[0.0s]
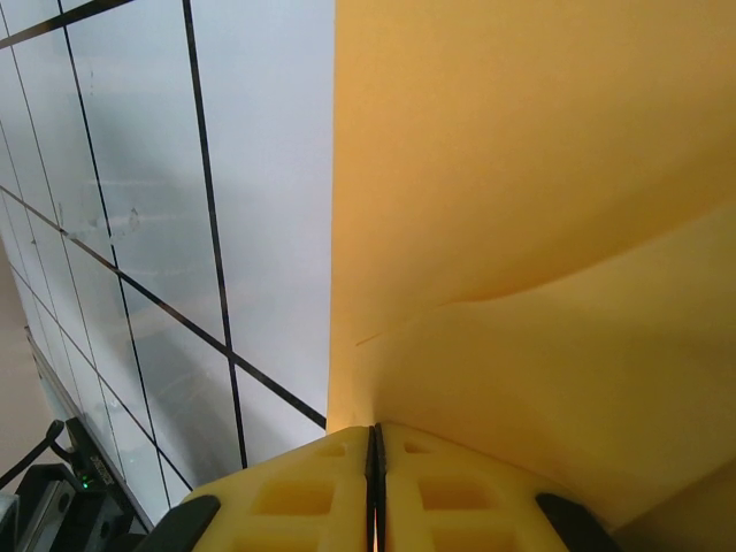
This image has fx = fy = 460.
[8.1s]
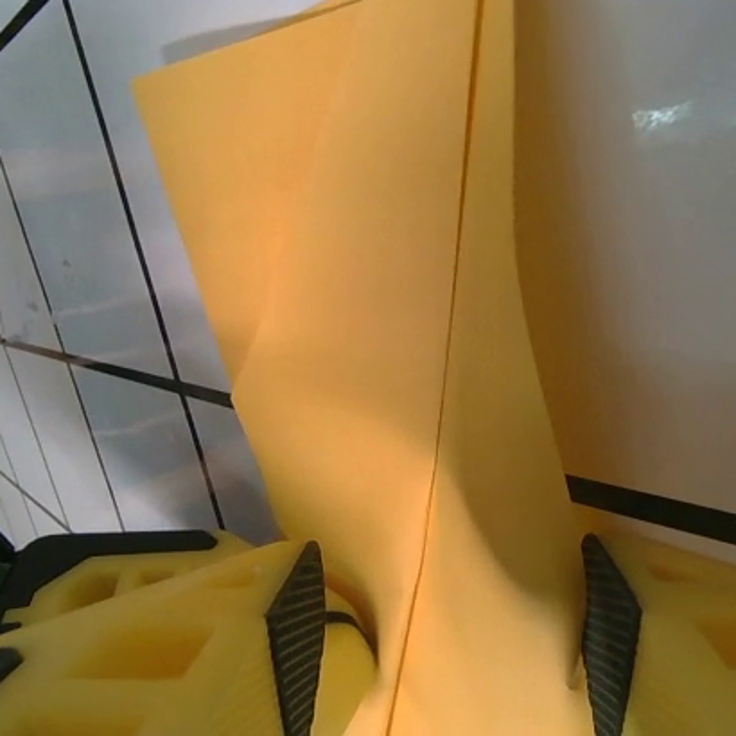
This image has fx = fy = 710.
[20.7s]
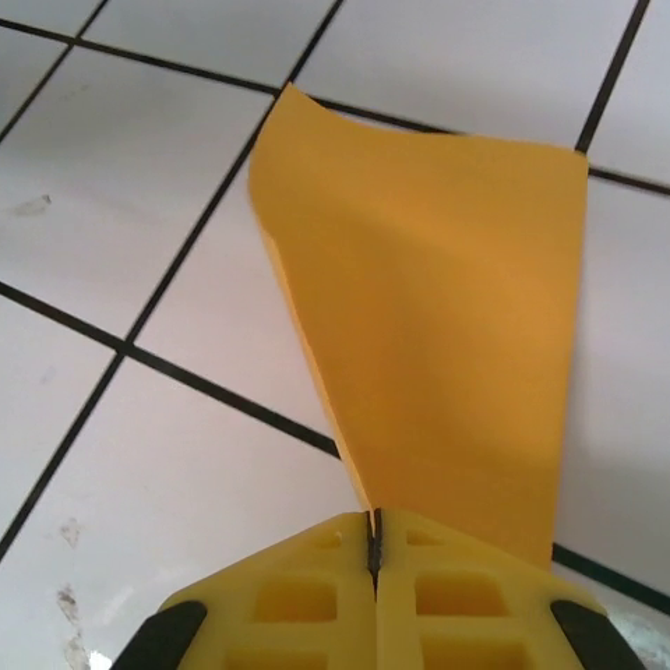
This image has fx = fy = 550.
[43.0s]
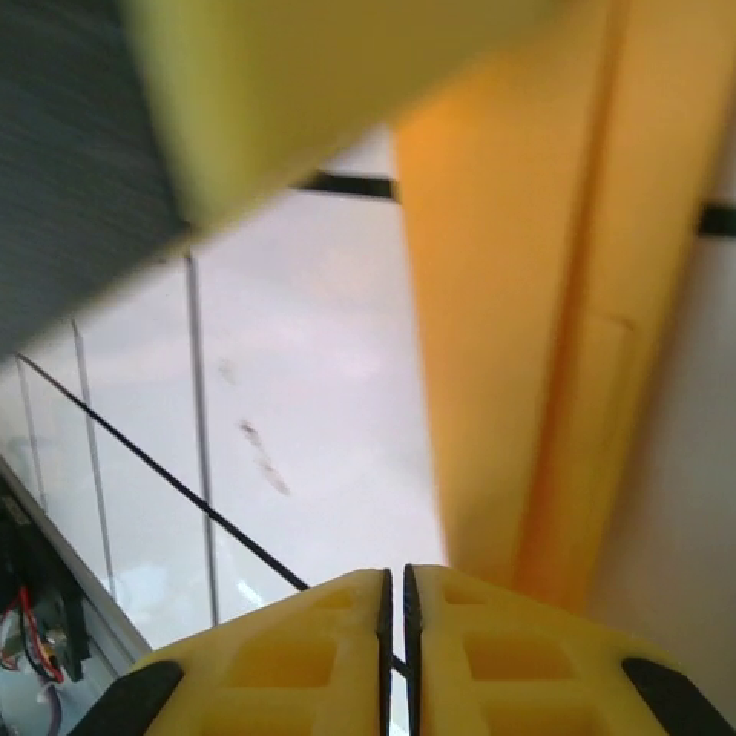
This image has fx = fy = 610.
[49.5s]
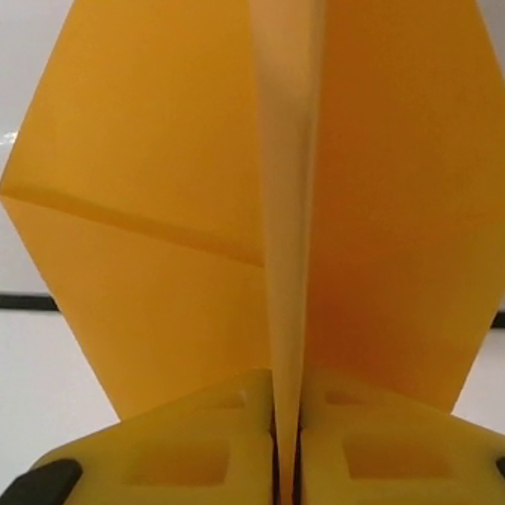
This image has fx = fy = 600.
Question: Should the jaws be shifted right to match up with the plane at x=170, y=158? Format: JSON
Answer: {"value": false}

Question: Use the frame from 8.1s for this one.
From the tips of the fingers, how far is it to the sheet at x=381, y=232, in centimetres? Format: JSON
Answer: {"value_cm": 4.7}

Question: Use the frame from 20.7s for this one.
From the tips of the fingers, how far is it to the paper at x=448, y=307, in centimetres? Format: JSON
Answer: {"value_cm": 7.2}

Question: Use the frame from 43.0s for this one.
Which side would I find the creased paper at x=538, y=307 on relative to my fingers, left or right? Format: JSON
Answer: {"value": "right"}

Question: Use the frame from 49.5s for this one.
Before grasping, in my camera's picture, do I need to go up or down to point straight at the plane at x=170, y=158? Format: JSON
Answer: {"value": "up"}

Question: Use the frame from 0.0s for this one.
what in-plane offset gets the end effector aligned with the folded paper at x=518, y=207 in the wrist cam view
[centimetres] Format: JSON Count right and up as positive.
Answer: {"right_cm": 1.8, "up_cm": 5.4}

